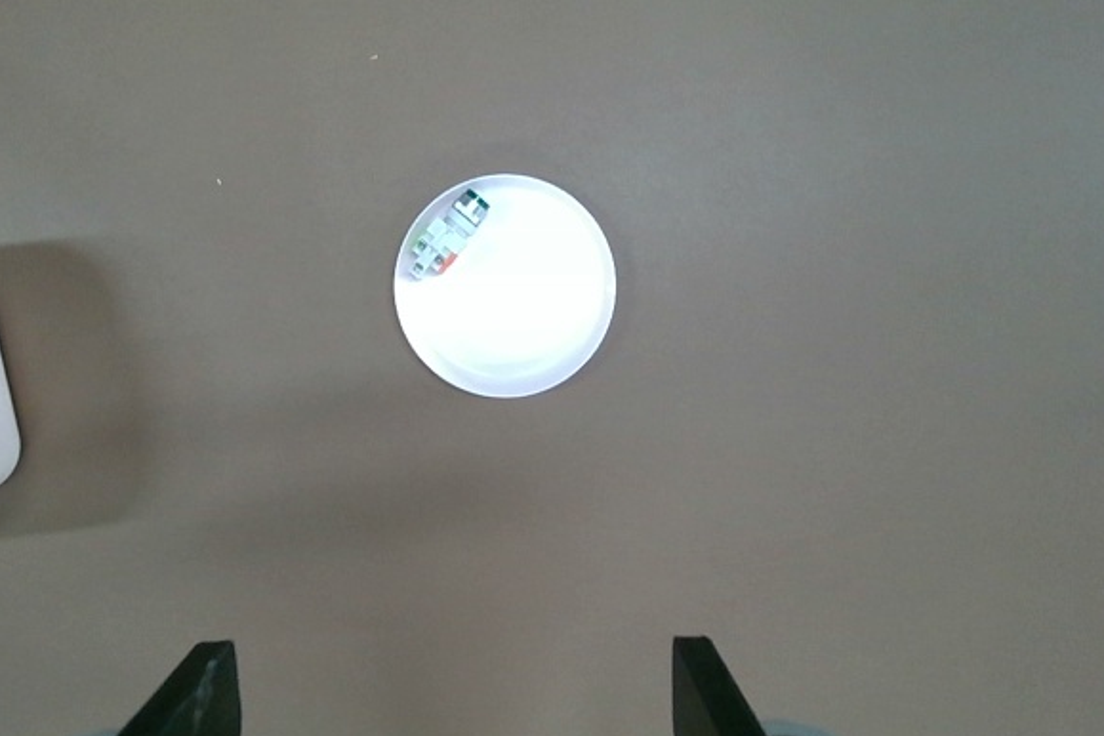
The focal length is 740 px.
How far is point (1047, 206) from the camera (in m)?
0.607
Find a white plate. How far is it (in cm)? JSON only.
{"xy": [529, 313], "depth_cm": 63.0}
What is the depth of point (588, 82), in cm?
60.4
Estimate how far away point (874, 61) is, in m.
0.595
